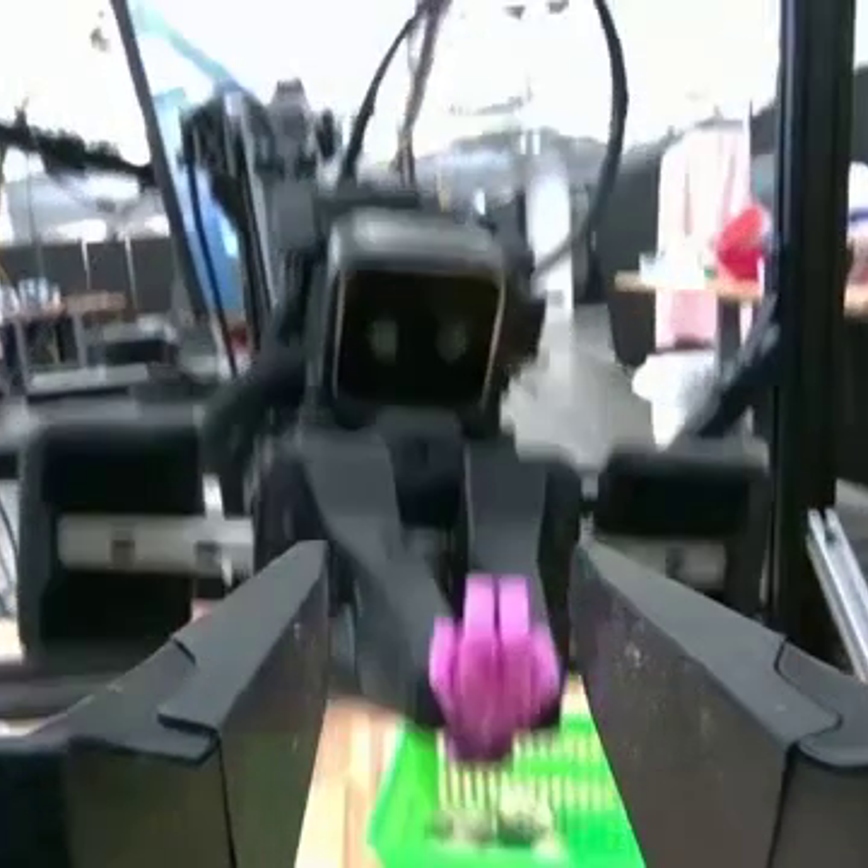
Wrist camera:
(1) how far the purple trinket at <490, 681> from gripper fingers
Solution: 0.8 in
